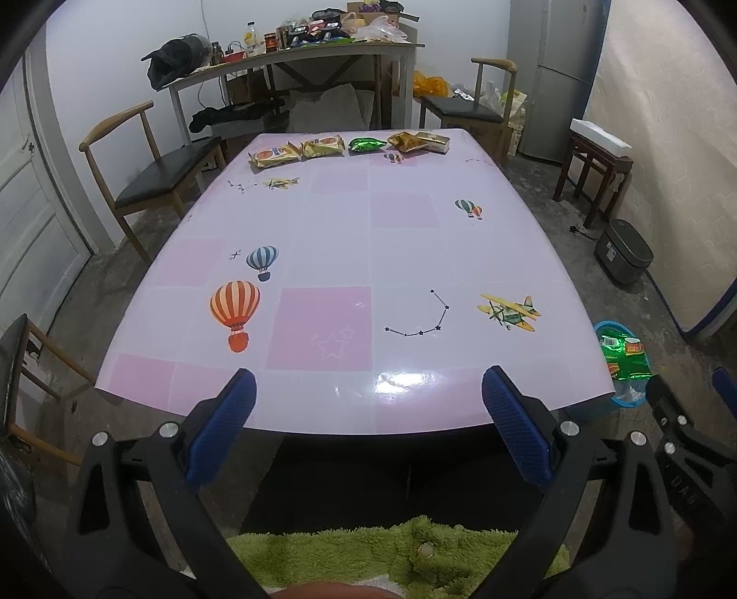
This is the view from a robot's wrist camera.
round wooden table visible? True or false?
False
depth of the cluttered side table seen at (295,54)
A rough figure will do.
79 centimetres
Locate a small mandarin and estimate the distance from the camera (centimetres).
No small mandarin in this image
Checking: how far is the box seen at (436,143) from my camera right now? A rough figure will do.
54 centimetres
